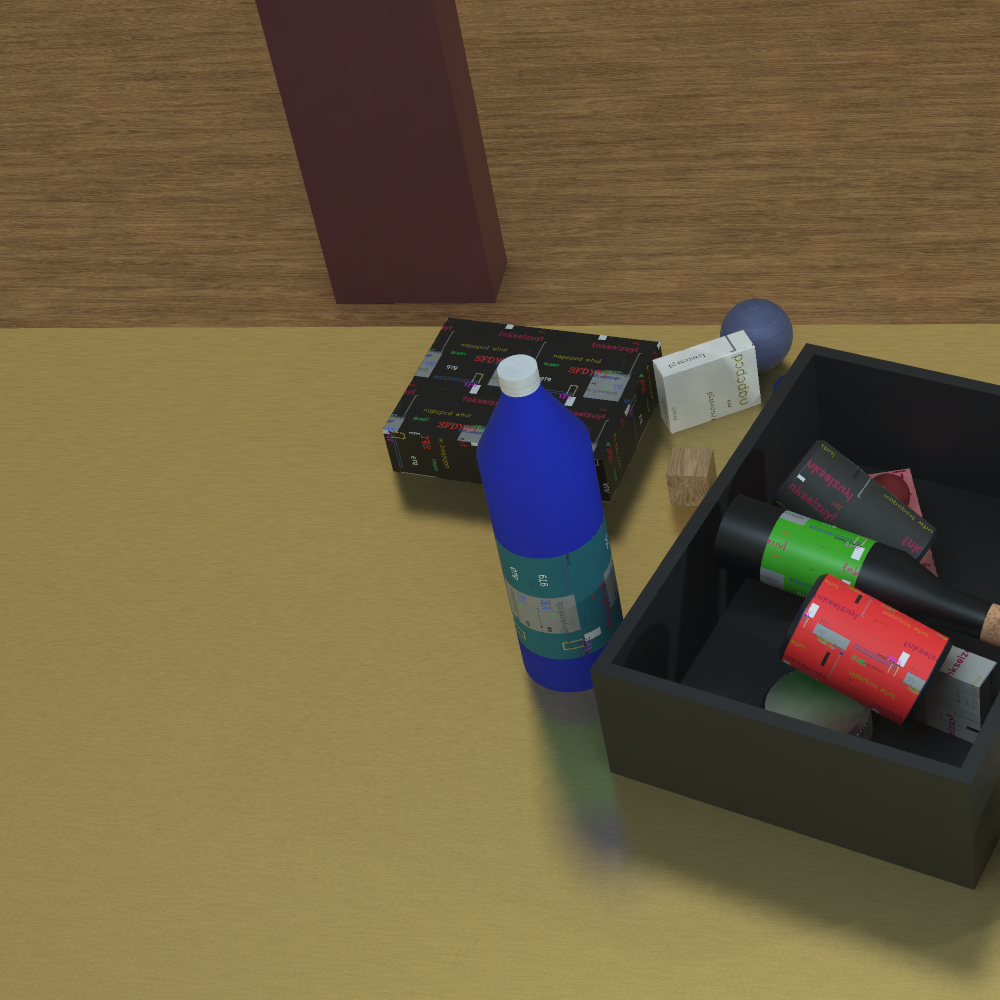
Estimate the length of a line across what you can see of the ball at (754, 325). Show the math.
Physical size ≈ 6.4 cm
Endpoints: (734, 307), (786, 354)
Size in pixels = sqrt((786 - 734)^2 + (354 - 307)^2) = 70 px
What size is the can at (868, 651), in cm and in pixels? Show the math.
Physical size ≈ 10.9 cm
Endpoints: (797, 612), (930, 685)
Size in pixels = sqrt((930 - 797)^2 + (685 - 612)^2) = 152 px
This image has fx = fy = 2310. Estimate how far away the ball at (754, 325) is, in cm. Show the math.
Distance = focal length * physical size / size in pixels = 2310 * 6.4 / 70 = 211.2 cm
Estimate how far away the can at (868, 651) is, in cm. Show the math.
Distance = focal length * physical size / size in pixels = 2310 * 10.9 / 152 = 165.7 cm
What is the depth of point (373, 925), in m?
1.745
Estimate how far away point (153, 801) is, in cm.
187.2
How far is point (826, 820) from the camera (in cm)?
171.4
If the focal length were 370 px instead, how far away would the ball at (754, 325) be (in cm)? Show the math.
Distance = focal length * physical size / size in pixels = 370 * 6.4 / 70 = 33.8 cm
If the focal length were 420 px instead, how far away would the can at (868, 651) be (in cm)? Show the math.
Distance = focal length * physical size / size in pixels = 420 * 10.9 / 152 = 30.1 cm
